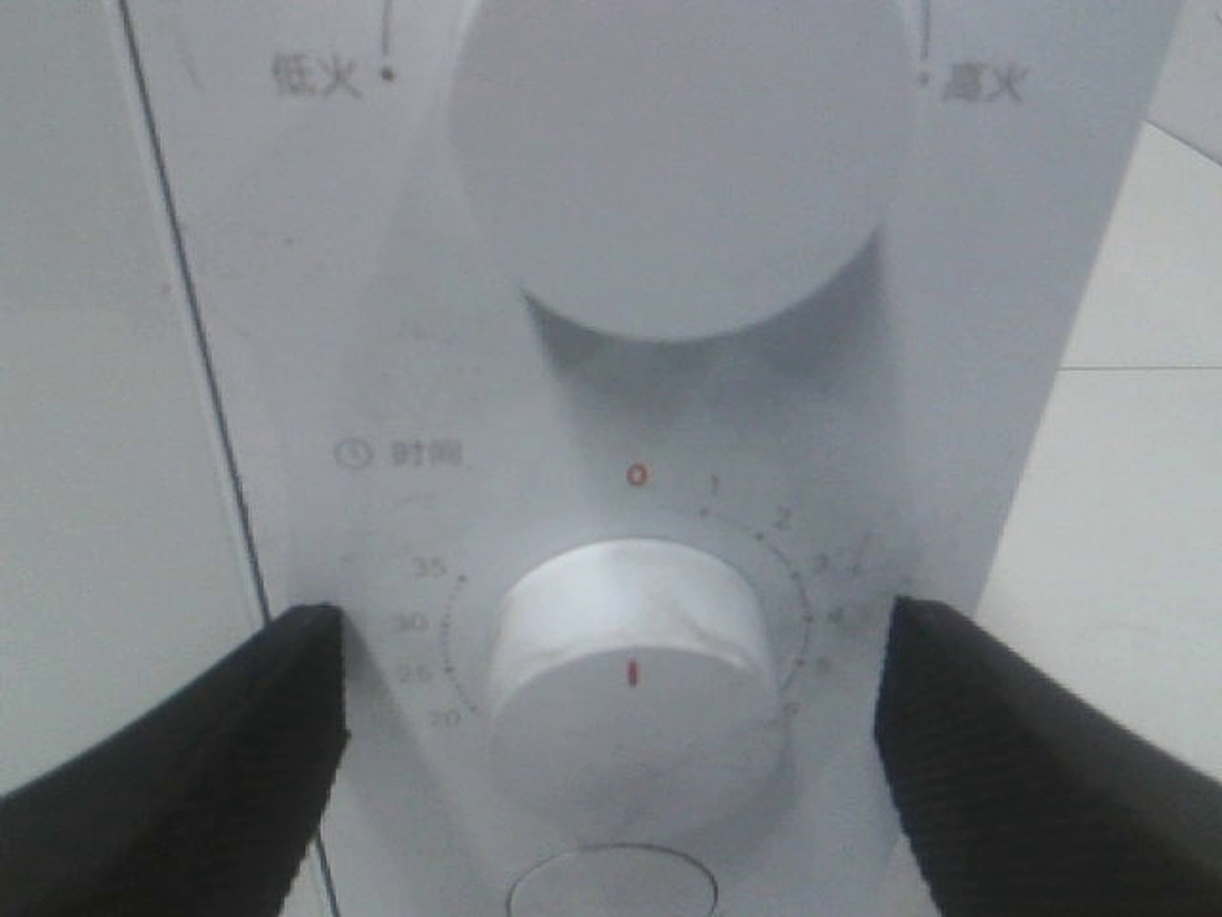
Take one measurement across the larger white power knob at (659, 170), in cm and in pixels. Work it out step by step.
True size ≈ 3.4 cm
Edge pixels: (461, 170), (892, 170)
Size in the image = 892 − 461 = 431 px
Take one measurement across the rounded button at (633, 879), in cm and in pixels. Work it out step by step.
True size ≈ 3.2 cm
Edge pixels: (520, 879), (715, 879)
Size in the image = 715 − 520 = 195 px
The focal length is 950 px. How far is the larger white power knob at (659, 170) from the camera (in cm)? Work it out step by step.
Depth = focal length × true size ÷ size in the image = 950 × 3.4 ÷ 431 = 7.5 cm
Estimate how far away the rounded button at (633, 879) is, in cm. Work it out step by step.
Depth = focal length × true size ÷ size in the image = 950 × 3.2 ÷ 195 = 15.6 cm
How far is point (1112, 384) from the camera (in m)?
0.411
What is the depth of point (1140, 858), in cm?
6.8
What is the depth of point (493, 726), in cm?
11.2
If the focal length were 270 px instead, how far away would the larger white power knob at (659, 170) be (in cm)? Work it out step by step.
Depth = focal length × true size ÷ size in the image = 270 × 3.4 ÷ 431 = 2.1 cm
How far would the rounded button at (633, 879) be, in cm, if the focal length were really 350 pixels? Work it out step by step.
Depth = focal length × true size ÷ size in the image = 350 × 3.2 ÷ 195 = 5.7 cm
